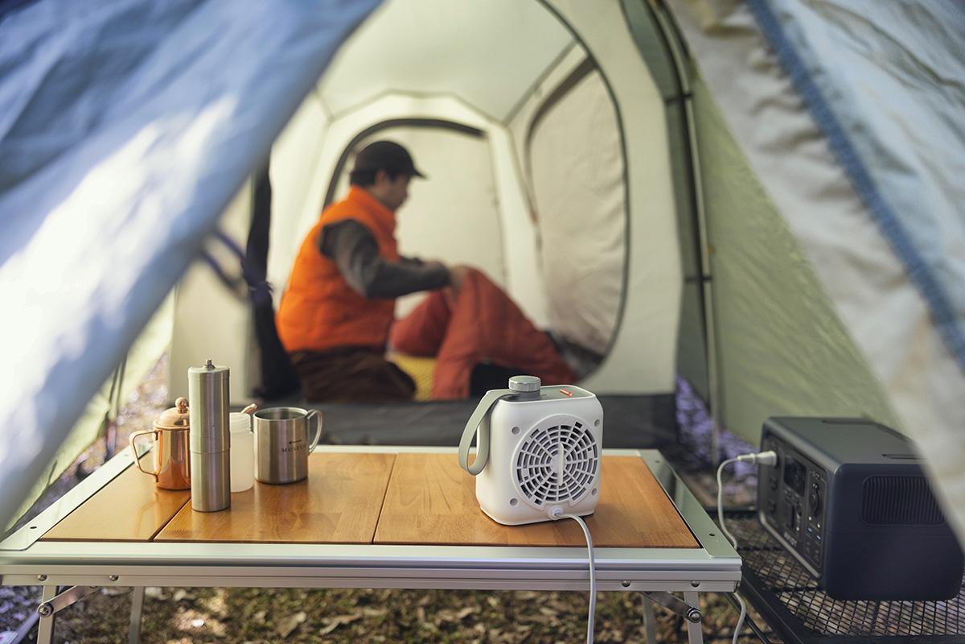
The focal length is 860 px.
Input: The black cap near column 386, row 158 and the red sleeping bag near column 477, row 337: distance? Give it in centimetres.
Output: 75.3 centimetres.
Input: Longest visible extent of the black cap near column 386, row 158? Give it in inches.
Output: 10.6 inches.
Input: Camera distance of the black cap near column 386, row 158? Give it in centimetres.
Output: 323.2 centimetres.
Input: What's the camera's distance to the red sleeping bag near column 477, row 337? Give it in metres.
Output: 3.237 metres.
